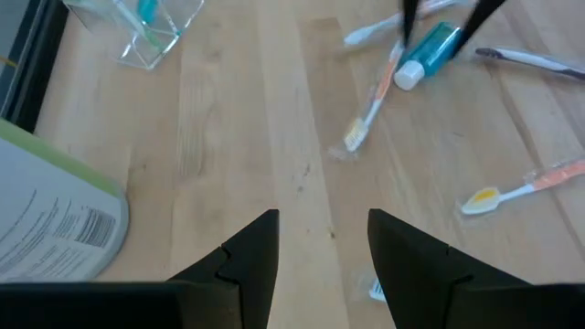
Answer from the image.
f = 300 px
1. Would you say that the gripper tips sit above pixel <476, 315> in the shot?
yes
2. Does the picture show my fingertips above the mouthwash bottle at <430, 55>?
no
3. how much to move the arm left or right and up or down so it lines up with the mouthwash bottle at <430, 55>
5 in right, 2 in up
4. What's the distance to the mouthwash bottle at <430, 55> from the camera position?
12 in
